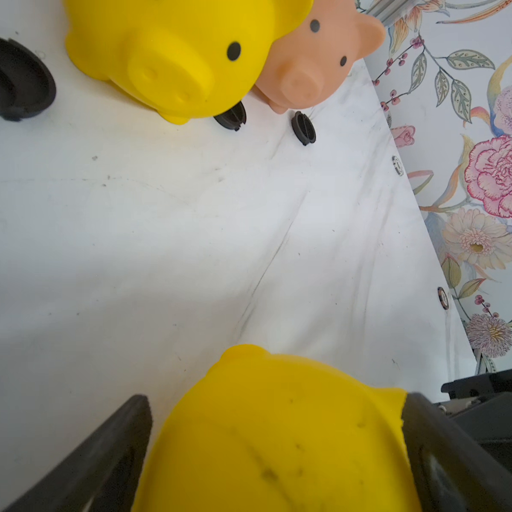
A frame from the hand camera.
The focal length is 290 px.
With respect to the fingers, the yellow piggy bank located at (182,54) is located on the left.
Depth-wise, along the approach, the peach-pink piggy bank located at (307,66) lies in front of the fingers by 19 centimeters.
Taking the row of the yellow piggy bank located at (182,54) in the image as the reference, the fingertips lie below it.
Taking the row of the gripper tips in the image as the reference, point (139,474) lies below it.
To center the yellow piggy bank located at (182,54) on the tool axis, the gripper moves 4 centimeters left and 10 centimeters up.
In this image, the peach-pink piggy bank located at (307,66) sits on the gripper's right.
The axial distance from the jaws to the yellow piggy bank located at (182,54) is 8 centimeters.
